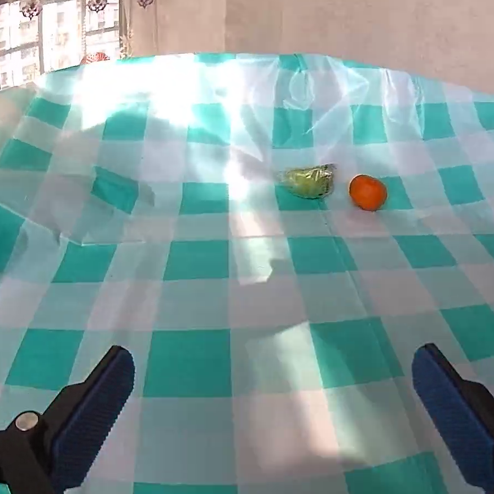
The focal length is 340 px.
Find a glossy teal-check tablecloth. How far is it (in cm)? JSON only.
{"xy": [187, 377], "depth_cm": 19.9}
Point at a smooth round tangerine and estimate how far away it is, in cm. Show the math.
Position in the image: (367, 192)
Endpoints: (359, 208), (374, 177)
Apparent size = sqrt((374 - 359)^2 + (208 - 177)^2) = 34 px
True size ≈ 3.9 cm
Depth = focal length * true size / apparent size = 340 * 3.9 / 34 = 39.0 cm
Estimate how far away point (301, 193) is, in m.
0.389
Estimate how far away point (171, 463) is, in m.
0.151
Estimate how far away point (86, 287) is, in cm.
26.0
